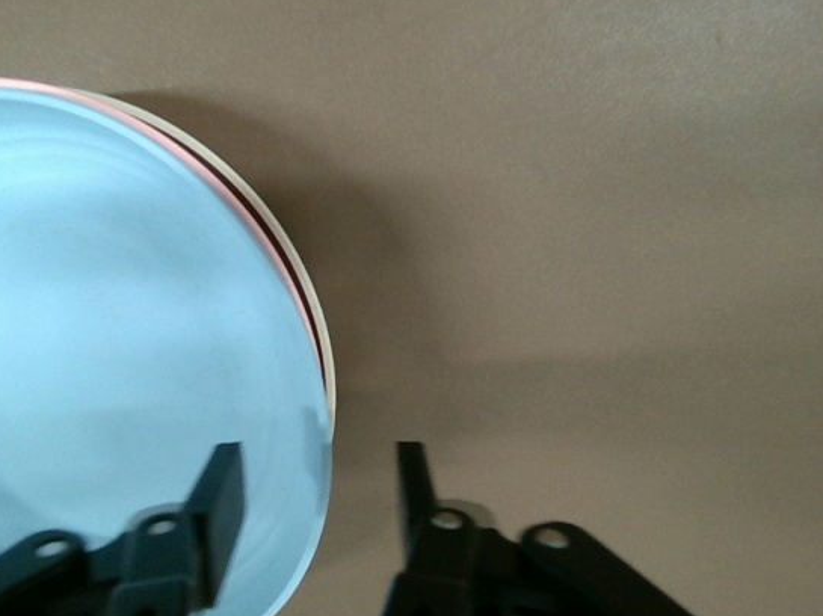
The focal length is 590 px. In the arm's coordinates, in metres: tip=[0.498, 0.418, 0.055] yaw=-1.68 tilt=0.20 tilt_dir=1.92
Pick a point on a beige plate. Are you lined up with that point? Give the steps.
Beige plate: at (260, 204)
Where the gripper would land: (327, 452)
Gap right in the image ≈ -0.021 m
Gap up in the image ≈ 0.073 m
Image right, in the arm's axes = (cos(yaw), sin(yaw)) = (cos(-1.68), sin(-1.68)) = (-0.109, -0.994)
Image up, in the arm's axes = (-sin(yaw), cos(yaw)) = (0.994, -0.109)
Move = gap right · image right + gap up · image up = -0.021 · (-0.109, -0.994) + 0.073 · (0.994, -0.109) = (0.075, 0.013) m
New position = tip + move = (0.498, 0.418) + (0.075, 0.013) = (0.573, 0.431) m
Distance to move = √(0.075² + 0.013²) = 0.076 m
Lined up (within 0.02 m)? 0.076 ≥ 0.02, so no
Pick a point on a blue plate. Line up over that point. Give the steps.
Blue plate: at (67, 349)
Where the gripper would land: (327, 452)
Gap right in the image ≈ -0.102 m
Gap up in the image ≈ 0.018 m
Image right, in the arm's axes = (cos(yaw), sin(yaw)) = (cos(-1.68), sin(-1.68)) = (-0.109, -0.994)
Image up, in the arm's axes = (-sin(yaw), cos(yaw)) = (0.994, -0.109)
Move = gap right · image right + gap up · image up = -0.102 · (-0.109, -0.994) + 0.018 · (0.994, -0.109) = (0.029, 0.099) m
New position = tip + move = (0.498, 0.418) + (0.029, 0.099) = (0.527, 0.517) m
Distance to move = √(0.029² + 0.099²) = 0.103 m
Already lined up (within 0.02 m)? 0.103 ≥ 0.02, so no
